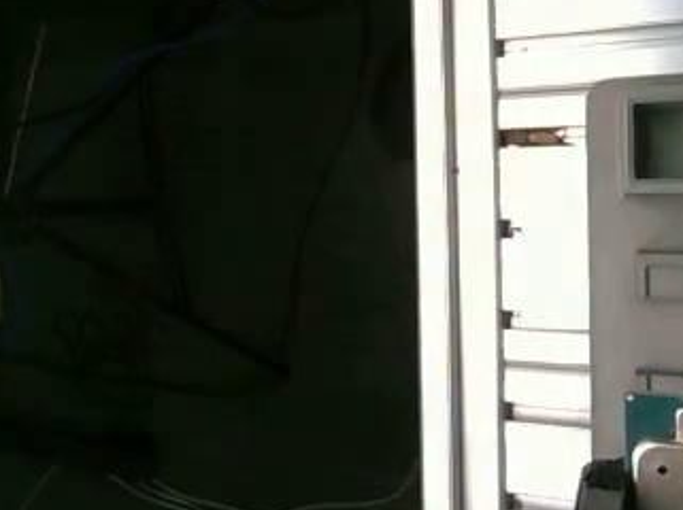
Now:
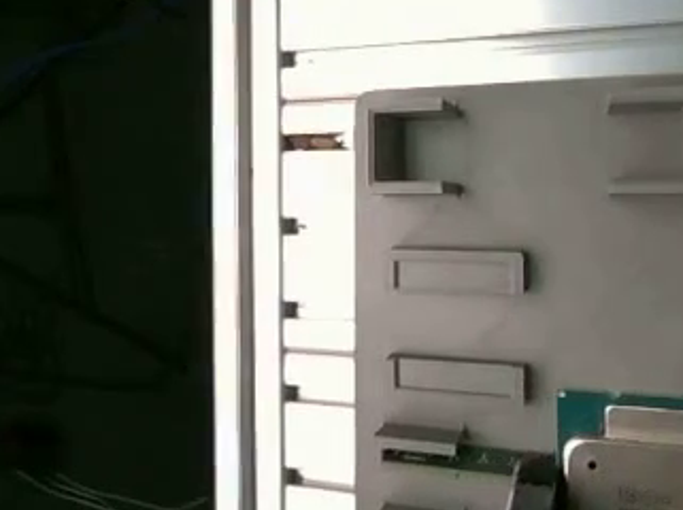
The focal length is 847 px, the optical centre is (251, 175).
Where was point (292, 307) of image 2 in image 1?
[508, 316]
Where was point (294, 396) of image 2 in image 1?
[511, 414]
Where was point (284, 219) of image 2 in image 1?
[500, 222]
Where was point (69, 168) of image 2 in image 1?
[162, 170]
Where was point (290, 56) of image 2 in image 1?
[501, 44]
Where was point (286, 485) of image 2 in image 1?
out of view
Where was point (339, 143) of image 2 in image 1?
[561, 138]
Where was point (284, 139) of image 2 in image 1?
[499, 134]
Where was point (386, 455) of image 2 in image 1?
hidden
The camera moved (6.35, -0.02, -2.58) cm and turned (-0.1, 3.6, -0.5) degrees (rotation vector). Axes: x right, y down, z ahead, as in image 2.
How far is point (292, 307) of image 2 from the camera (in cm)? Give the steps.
In image 1: (508, 316)
Lens distortion: small
With the camera's turn undone = (508, 316) rotated by (0.1, -3.6, 0.5) degrees = (450, 314)
Shift in x = 450 - 292 = 158 px
Pixels from centre = 450 - 251 = 199 px
Depth = (focal length × move right - pixels from centre × move ahead) / shift = (847 × 6.35 - 199 × (-2.58)) / 158 = (5378.45 - (-513.42)) / 158 = 5891.87 / 158 = 37.3 cm
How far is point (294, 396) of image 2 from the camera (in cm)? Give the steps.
In image 1: (511, 414)
Lens distortion: small
With the camera's turn undone = (511, 414) rotated by (0.1, -3.6, 0.5) degrees = (452, 410)
Shift in x = 452 - 294 = 158 px
Pixels from centre = 452 - 251 = 201 px
Depth = (focal length × move right - pixels from centre × move ahead) / shift = (847 × 6.35 - 201 × (-2.58)) / 158 = (5378.45 - (-518.58)) / 158 = 5897.03 / 158 = 37.3 cm
